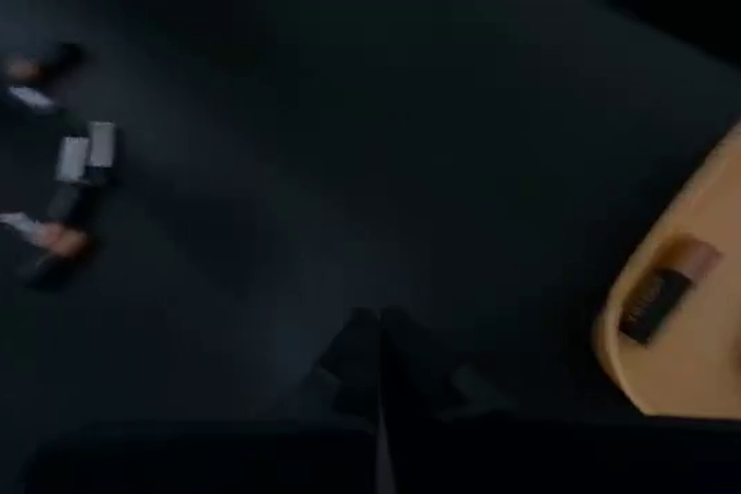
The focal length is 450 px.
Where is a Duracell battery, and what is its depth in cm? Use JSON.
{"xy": [688, 260], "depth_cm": 17.6}
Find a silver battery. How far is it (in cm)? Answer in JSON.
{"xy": [103, 129], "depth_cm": 29.6}
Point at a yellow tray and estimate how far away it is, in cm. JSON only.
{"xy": [682, 376], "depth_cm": 17.6}
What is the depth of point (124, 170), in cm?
29.0
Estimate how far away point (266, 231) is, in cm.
25.2
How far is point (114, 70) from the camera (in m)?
0.310
